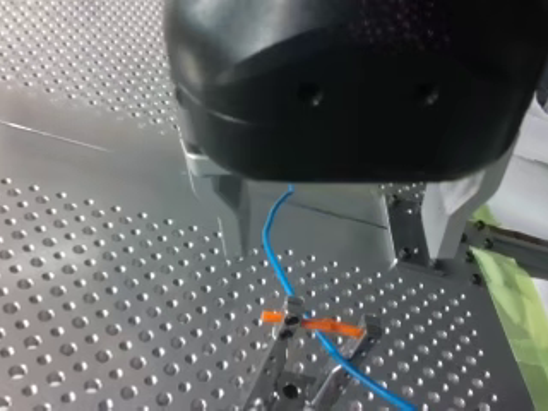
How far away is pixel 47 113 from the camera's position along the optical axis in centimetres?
47.6

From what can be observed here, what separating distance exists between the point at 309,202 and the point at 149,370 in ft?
0.757

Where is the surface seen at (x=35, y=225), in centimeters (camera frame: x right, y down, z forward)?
(-16.7, 1.4, 37.4)

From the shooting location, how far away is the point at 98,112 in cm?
50.3

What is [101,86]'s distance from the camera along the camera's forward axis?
0.538 metres

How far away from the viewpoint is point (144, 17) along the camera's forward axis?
0.694 meters

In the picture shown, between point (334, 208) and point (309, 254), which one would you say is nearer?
point (309, 254)

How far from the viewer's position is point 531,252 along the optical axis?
0.548 m

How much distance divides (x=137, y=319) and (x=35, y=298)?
63 mm

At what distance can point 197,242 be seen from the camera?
0.407 metres

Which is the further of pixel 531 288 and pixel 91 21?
pixel 91 21

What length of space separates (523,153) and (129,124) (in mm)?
552

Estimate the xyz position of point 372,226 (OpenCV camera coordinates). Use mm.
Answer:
(94, 20, 490)

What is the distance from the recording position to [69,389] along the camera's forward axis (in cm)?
29.0

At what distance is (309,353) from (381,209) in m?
0.207

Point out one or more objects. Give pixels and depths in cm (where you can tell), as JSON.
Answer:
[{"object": "fork clip", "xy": [283, 350], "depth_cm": 16.6}, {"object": "thin blue cable", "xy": [269, 249]}]

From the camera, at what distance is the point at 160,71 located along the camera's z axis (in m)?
0.599

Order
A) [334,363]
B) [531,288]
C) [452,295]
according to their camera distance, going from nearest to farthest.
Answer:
1. [334,363]
2. [452,295]
3. [531,288]
